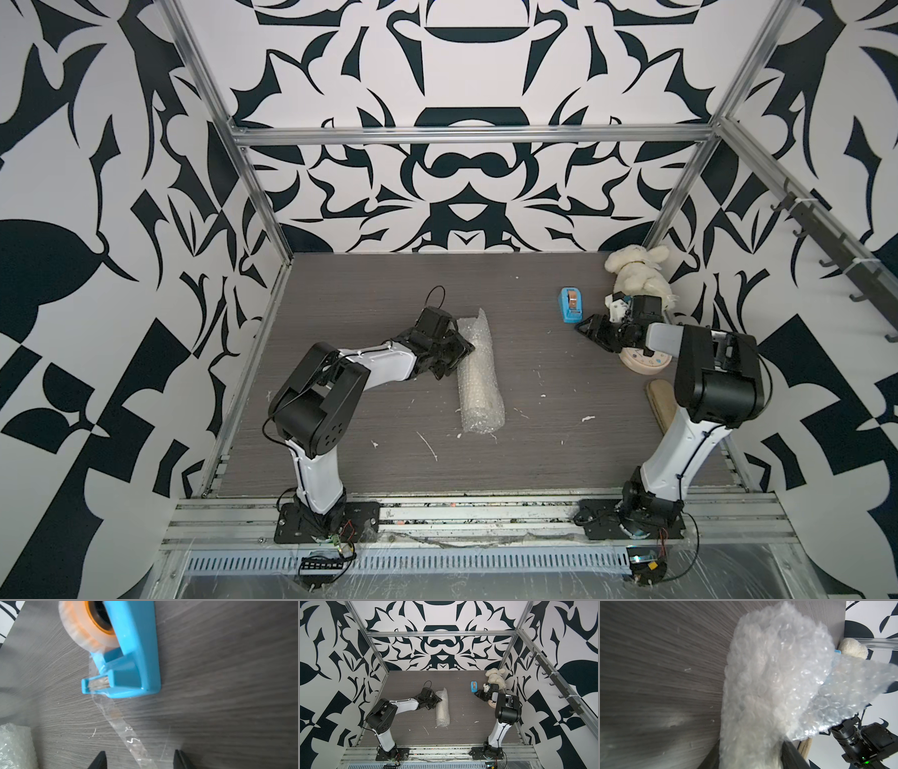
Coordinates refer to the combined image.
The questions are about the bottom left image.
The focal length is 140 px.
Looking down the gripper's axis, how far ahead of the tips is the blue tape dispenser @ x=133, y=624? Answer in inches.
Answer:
1.4
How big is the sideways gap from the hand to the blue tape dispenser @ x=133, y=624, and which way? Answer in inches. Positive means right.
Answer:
-0.3
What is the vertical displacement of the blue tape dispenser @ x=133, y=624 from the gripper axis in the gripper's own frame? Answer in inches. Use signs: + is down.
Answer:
-3.0
